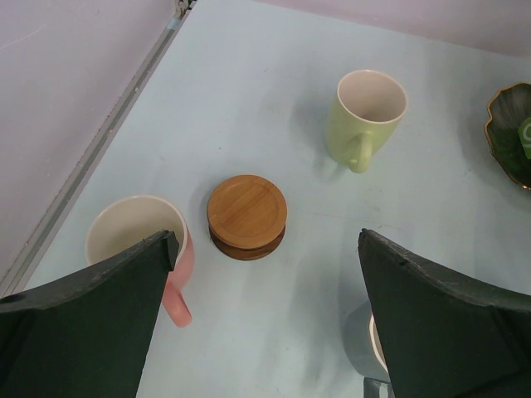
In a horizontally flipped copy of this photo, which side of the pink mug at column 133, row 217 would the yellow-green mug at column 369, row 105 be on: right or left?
left
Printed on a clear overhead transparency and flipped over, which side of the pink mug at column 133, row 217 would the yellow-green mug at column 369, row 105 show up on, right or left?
left
